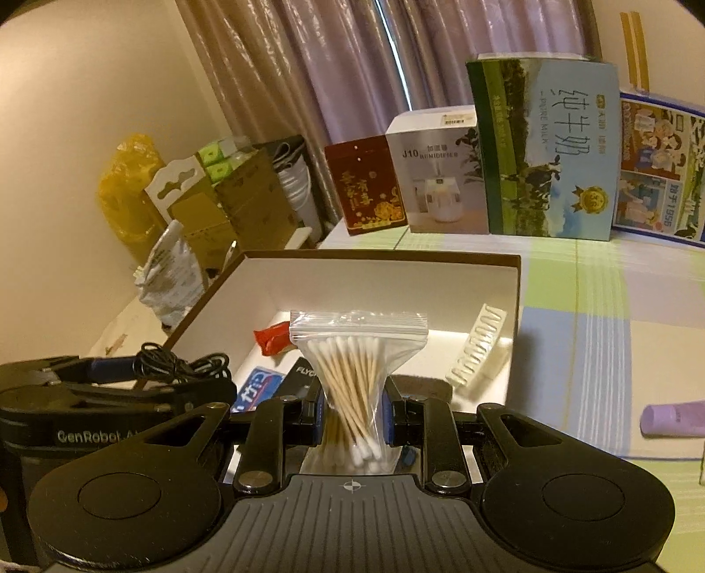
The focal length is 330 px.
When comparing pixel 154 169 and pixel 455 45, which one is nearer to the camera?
pixel 455 45

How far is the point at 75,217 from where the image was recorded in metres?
1.020

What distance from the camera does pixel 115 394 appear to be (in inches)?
4.37

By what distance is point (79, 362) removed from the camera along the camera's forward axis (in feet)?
0.531

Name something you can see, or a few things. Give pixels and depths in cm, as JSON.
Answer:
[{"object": "swab bag", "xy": [353, 366], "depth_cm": 13.6}]

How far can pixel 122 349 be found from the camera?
1.085m

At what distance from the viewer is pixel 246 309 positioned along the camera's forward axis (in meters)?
0.433

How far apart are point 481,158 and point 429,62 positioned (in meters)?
0.946

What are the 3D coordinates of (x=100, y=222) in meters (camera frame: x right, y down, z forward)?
(-1.155, -0.372, 1.142)

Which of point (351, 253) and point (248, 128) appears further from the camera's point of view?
point (248, 128)

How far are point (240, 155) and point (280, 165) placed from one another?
18.3 centimetres

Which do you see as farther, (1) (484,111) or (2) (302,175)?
(2) (302,175)

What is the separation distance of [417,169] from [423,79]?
92.7cm

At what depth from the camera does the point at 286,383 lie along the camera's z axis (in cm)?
33.1

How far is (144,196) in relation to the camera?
1.092m

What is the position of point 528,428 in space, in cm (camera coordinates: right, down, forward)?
(4.6, 3.3, 7.3)

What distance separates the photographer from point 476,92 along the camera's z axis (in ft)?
1.072

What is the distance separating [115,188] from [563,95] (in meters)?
1.496
